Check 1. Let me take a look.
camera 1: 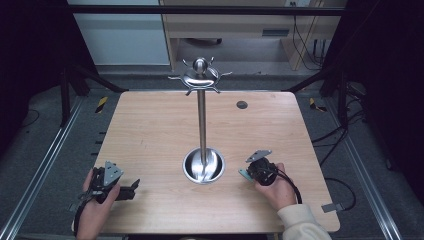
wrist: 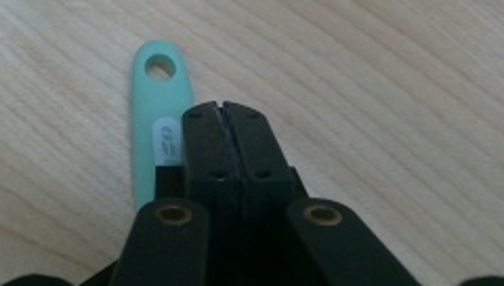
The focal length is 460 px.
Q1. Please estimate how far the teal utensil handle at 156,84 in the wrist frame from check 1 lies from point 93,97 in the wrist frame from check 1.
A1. 0.7 in

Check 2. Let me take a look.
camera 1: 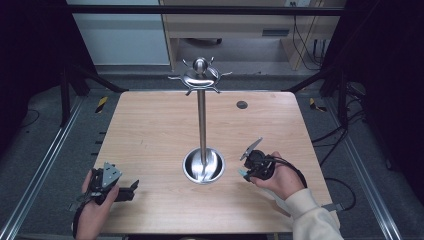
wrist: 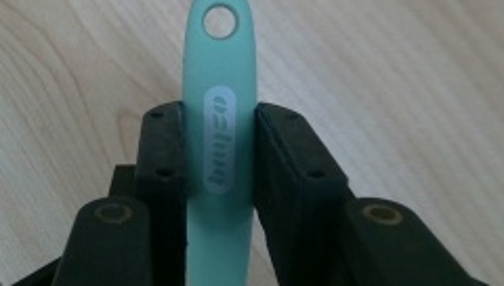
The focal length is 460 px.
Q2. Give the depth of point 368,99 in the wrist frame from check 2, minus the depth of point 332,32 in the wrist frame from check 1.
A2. 1.1 in

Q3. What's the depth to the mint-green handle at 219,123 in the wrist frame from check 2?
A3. 4.0 in

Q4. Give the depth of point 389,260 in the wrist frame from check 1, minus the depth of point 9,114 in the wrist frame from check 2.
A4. -3.2 in

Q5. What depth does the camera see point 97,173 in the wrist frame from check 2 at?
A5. 6.0 in

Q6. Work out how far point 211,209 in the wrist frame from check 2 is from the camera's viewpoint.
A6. 4.3 in

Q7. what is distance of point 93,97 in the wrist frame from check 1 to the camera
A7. 4.6 in

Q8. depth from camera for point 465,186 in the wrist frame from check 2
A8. 6.8 in

